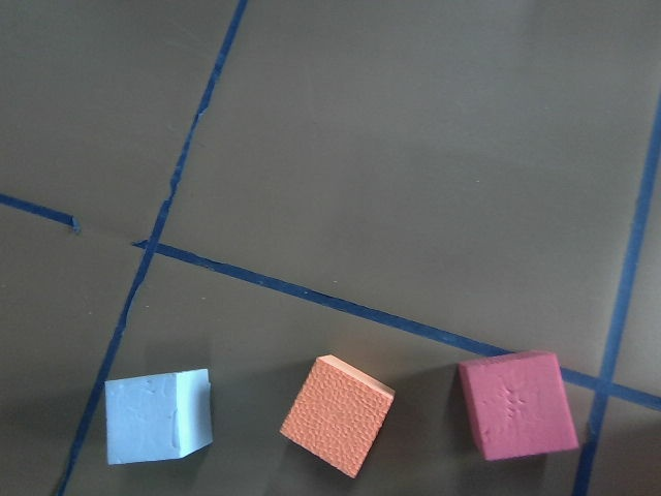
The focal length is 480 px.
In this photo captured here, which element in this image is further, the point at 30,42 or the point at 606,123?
the point at 30,42

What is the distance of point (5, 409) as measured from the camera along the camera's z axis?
436 millimetres

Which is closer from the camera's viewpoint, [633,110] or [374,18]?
[633,110]

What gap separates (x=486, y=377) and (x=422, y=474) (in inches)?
4.21

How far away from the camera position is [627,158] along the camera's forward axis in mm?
397

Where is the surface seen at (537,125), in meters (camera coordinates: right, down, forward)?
(0.180, -0.105, 0.414)

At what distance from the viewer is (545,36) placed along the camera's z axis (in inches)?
16.83

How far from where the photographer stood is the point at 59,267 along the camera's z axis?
0.456 m

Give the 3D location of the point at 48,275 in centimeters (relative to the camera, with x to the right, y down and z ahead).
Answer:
(-27.1, 2.8, 45.6)

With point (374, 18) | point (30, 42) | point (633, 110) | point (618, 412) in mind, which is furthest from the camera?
point (30, 42)

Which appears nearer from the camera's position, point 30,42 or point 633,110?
point 633,110

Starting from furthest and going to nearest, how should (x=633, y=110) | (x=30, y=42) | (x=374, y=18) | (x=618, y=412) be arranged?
(x=30, y=42) > (x=374, y=18) > (x=633, y=110) > (x=618, y=412)

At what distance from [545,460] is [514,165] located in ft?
0.781

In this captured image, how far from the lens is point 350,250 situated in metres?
0.419

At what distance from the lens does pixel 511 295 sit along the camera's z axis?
391mm

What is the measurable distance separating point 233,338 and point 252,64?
0.264 metres

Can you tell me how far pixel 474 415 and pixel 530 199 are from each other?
0.186 meters

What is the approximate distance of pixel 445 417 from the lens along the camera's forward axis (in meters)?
0.379

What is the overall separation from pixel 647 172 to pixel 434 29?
22.3 centimetres

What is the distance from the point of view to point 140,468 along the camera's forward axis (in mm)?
409

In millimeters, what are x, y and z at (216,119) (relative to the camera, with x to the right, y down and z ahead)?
(-111, -123, 462)

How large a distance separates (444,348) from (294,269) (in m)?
0.144

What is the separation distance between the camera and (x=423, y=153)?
42.5 centimetres
